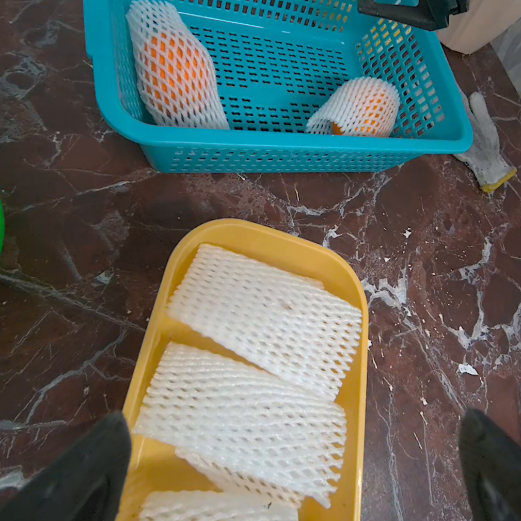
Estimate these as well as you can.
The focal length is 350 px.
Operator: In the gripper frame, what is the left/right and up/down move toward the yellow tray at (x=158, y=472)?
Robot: 9.5cm left / 16.5cm down
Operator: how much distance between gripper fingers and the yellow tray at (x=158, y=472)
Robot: approx 20.9cm
